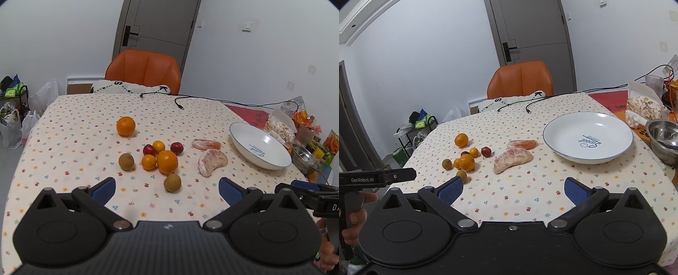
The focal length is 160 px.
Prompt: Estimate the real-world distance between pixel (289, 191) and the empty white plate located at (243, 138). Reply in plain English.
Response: I get 39.5 centimeters.

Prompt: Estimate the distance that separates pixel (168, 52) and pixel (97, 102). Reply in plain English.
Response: It comes to 154.7 centimeters.

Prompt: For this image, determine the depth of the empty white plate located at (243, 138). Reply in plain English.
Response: I'd estimate 44.0 centimeters.

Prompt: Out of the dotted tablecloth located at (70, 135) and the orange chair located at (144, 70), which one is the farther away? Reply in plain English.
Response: The orange chair is farther.

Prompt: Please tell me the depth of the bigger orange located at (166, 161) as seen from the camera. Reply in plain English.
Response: Roughly 25.0 centimeters from the viewpoint.

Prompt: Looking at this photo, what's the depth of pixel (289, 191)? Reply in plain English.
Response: 7.7 centimeters, roughly.

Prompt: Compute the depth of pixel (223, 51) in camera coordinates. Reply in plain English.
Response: About 124.1 centimeters.

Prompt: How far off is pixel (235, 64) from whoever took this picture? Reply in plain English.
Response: Close to 115.3 centimeters.

